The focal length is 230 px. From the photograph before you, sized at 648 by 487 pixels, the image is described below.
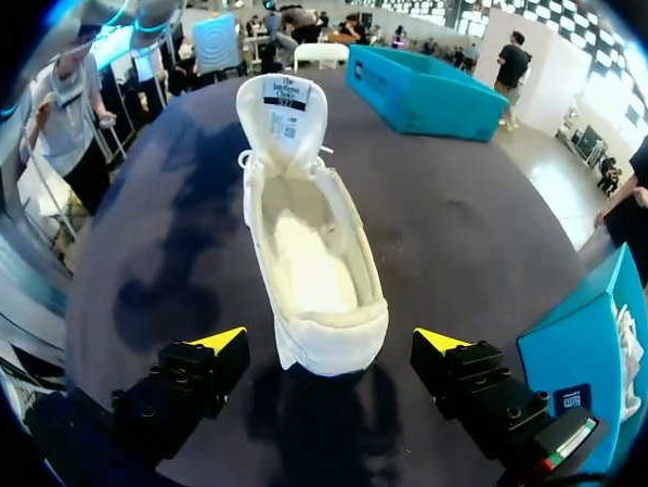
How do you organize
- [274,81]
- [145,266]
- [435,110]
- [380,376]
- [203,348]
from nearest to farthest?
[203,348]
[274,81]
[380,376]
[145,266]
[435,110]

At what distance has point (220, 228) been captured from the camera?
0.265 metres

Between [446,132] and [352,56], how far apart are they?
0.358 m

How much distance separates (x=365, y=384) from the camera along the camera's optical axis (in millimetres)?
174

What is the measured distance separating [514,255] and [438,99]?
31.8cm

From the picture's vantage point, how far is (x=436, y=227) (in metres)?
0.274

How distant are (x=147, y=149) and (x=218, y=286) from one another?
46.1cm

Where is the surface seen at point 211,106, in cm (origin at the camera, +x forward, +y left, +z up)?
(50.8, 32.2, 38.9)

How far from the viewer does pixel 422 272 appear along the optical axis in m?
0.237

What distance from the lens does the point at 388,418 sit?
0.508 feet

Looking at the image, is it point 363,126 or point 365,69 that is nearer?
point 363,126

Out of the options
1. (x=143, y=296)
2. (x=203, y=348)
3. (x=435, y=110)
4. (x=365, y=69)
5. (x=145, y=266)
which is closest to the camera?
(x=203, y=348)

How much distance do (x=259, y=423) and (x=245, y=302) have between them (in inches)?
4.77

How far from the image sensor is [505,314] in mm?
205

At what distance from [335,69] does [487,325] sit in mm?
946

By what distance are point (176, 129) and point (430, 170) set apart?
59.3 cm

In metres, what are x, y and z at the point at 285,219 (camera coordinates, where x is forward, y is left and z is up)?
(0.243, 0.041, 0.026)

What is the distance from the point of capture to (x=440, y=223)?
27.7 cm

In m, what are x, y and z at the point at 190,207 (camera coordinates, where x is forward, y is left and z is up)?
(0.285, 0.192, 0.052)

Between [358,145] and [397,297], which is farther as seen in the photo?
[358,145]

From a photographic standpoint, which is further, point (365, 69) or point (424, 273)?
point (365, 69)

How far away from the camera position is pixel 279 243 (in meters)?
0.228

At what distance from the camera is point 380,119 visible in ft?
1.433
